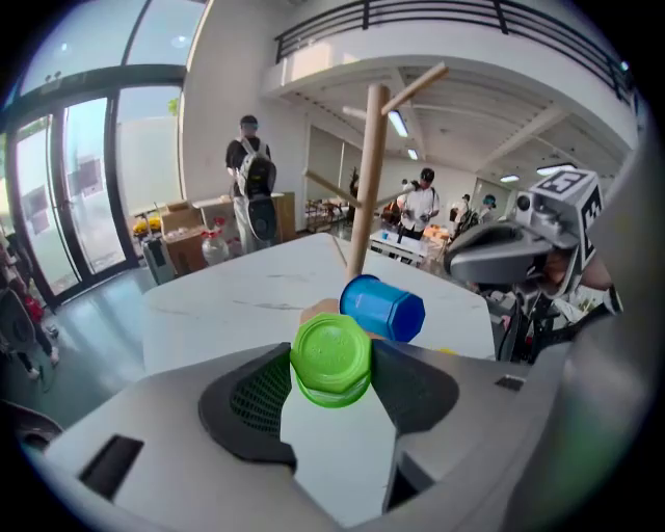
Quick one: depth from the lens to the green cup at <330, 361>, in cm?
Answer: 8.1
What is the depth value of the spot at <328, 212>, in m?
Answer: 4.323
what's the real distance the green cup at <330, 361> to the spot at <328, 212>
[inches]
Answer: 177.0
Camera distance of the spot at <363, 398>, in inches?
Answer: 6.9
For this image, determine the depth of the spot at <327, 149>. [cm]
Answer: 356.5
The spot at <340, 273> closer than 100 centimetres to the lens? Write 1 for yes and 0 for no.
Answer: 1
